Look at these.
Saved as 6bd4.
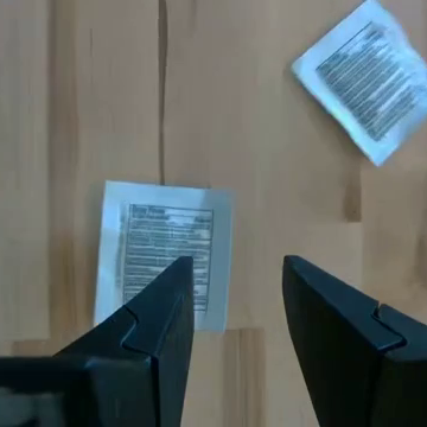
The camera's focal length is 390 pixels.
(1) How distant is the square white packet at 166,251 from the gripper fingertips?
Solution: About 5.4 centimeters.
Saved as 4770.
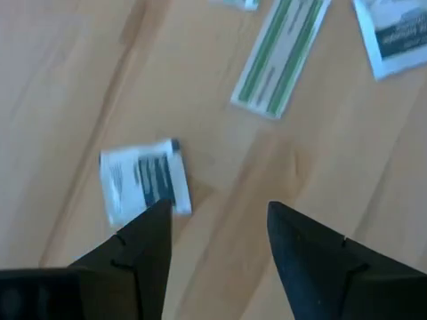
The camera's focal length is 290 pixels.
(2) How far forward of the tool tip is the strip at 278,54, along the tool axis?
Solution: About 10.7 centimeters.
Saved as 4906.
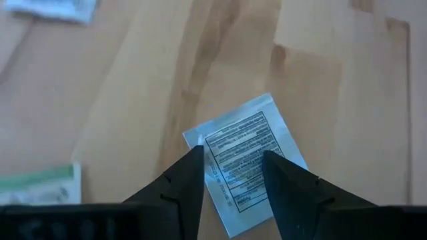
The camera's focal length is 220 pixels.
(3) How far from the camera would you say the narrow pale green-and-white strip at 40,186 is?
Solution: About 9.4 centimeters.
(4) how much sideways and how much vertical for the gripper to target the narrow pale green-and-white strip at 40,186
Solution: 8.7 centimeters to the left, then 0.4 centimeters down.
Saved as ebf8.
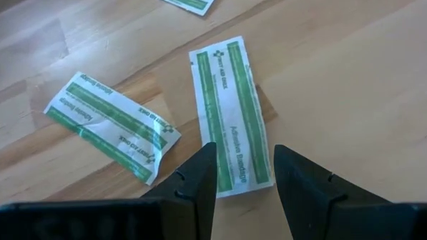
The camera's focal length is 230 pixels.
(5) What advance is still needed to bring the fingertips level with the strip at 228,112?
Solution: About 2.4 centimeters.
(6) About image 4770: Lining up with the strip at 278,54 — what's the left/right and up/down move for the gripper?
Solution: 4.3 centimeters to the right, then 5.8 centimeters up.
